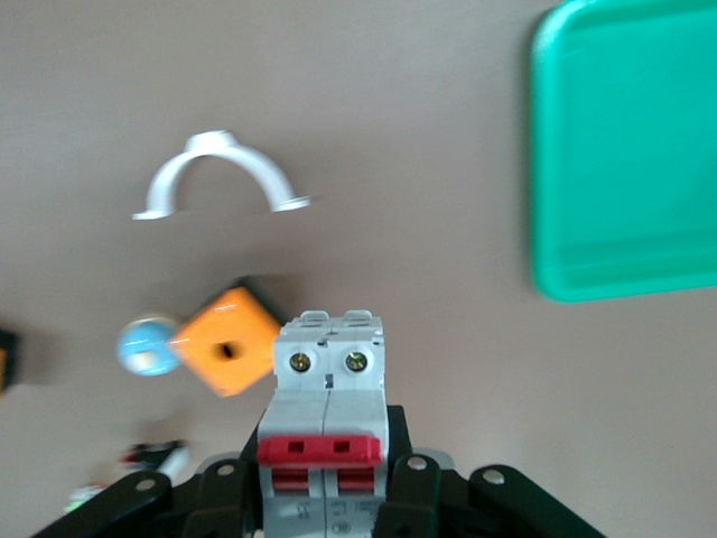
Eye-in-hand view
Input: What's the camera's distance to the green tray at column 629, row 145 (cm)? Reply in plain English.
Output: The green tray at column 629, row 145 sits 38.8 cm from the camera.
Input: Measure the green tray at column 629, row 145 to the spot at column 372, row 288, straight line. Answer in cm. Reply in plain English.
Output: The estimated distance from the spot at column 372, row 288 to the green tray at column 629, row 145 is 27.1 cm.
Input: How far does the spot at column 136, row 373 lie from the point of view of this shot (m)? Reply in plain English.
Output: Seen from the camera, the spot at column 136, row 373 lies at a depth of 0.483 m.
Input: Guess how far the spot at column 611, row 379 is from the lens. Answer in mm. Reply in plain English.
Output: Measured from the camera, the spot at column 611, row 379 is 483 mm away.
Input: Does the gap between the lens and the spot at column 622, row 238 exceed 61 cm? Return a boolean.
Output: False
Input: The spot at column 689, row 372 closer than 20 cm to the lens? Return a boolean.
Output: False
